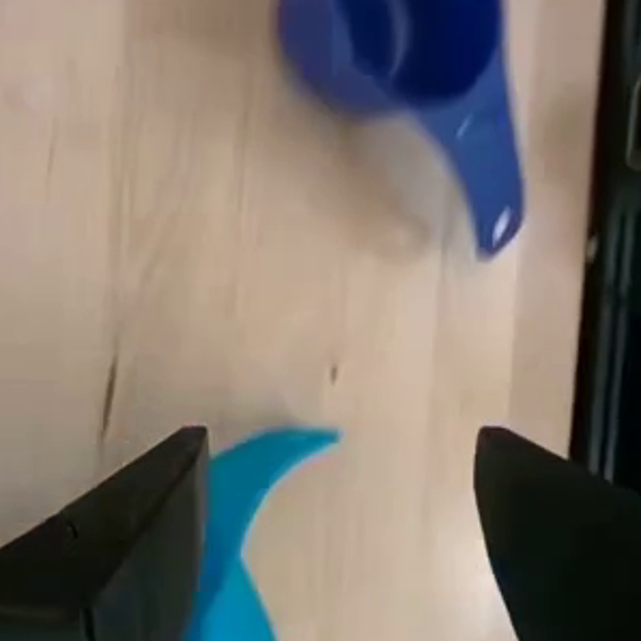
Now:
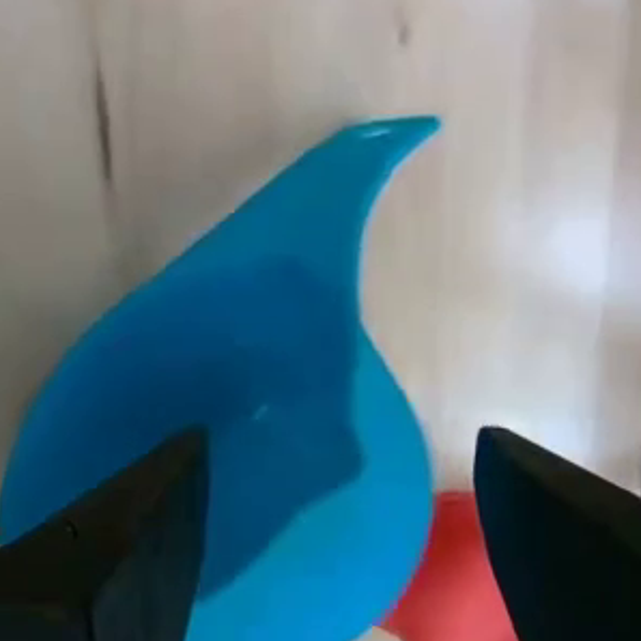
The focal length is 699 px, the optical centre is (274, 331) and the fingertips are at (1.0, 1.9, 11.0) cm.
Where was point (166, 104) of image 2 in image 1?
[156, 387]
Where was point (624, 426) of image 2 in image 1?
out of view
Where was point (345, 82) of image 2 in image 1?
[282, 401]
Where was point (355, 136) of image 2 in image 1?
[281, 438]
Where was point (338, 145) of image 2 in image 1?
[267, 442]
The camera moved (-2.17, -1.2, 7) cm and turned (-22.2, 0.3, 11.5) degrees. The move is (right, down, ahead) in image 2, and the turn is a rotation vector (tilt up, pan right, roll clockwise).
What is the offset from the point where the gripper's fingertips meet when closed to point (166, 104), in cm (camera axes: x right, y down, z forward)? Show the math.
In image 1: (156, 387)
Lens distortion: small
With the camera's turn undone = (156, 387) rotated by (22.2, -0.3, -11.5) degrees = (134, 135)
Shift in x = 134 - 166 = -32 px
Pixels from centre = 134 - 274 = -140 px
Depth = (focal length · move right - pixels from centre · move ahead) / shift = (699 · (-2.17) - (-140) · 7) / (-32) = (-1516.83 - (-980)) / (-32) = -536.83 / (-32) = 16.8 cm
Right of the camera = (x - centre x) · depth / focal length = (166 - 274) · 16.8 / 699 = -2.6 cm
Down from the camera = (y - centre y) · depth / focal length = (104 - 331) · 16.8 / 699 = -5.5 cm
Offset = (right, down, depth) - fingertips = (-2.6, -5.5, 16.8) - (1.0, 1.9, 11.0) = (-3.6, -7.4, 5.8) cm
Between the fingers? no
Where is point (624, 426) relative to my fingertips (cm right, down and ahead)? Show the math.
In image 1: out of view, so can't triangulate
Depth by eye ≈ 31.7 cm
Right of the camera ≈ 16.0 cm
Down from the camera ≈ 4.4 cm
Offset = (right, down, depth) - fingertips = (16.0, 4.4, 31.7) - (1.0, 1.9, 11.0) = (15.0, 2.5, 20.7) cm
Between the fingers? no
